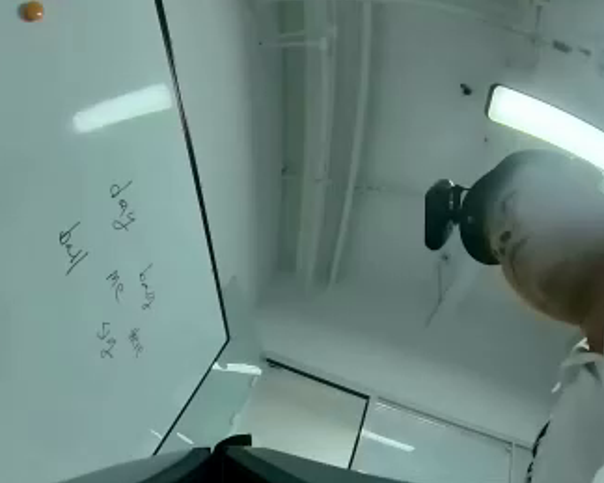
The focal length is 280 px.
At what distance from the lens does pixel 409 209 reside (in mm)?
2445

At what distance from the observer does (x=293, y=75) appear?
2028mm

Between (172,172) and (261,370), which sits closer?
(172,172)

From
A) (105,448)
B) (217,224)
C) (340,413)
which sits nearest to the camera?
(105,448)

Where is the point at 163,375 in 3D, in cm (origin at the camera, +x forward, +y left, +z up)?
(62.0, 35.6, -35.0)

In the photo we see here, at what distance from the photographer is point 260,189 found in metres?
2.08

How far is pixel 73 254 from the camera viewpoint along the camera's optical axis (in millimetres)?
350

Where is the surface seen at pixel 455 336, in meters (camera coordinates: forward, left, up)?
(2.572, -1.487, -0.808)

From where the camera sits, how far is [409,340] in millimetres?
2492

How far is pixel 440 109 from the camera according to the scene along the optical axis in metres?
1.99

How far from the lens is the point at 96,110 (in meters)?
0.37

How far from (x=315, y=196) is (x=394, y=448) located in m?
1.97

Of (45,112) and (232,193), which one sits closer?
(45,112)

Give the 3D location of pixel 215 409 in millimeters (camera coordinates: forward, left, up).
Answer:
(1324, 443, -928)

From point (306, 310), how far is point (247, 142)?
1570 millimetres

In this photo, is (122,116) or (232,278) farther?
(232,278)

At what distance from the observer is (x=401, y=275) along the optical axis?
277.4cm

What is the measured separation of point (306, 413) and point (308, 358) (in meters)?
0.45

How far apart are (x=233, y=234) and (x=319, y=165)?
2.799ft

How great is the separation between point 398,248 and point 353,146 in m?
1.01

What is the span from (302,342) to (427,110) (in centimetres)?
200.2

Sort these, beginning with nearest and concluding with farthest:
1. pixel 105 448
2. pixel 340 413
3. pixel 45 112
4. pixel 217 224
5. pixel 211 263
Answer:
pixel 45 112 < pixel 105 448 < pixel 211 263 < pixel 217 224 < pixel 340 413

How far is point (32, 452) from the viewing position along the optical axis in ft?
0.78
